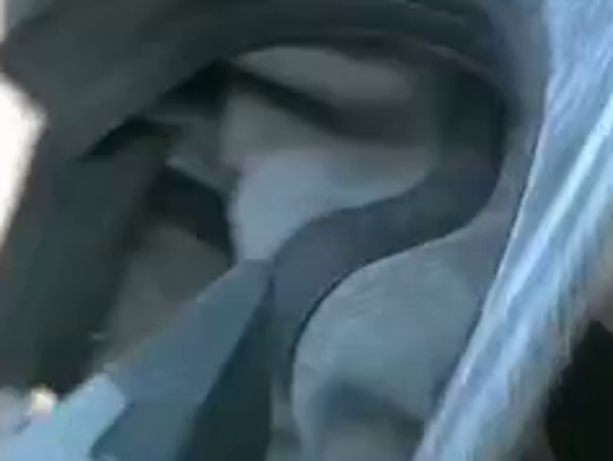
[request] Is the gap between the camera and the spot at pixel x=1, y=138 smaller than 200 millimetres?
(A) Yes
(B) No
[reply] B
[request] The spot at pixel x=208, y=400 or the spot at pixel x=21, y=146, which one's closer?
(A) the spot at pixel x=208, y=400
(B) the spot at pixel x=21, y=146
[reply] A
[request] Check whether the distance from the camera to the spot at pixel x=578, y=382 exceeds 220 millimetres.
(A) Yes
(B) No
[reply] B
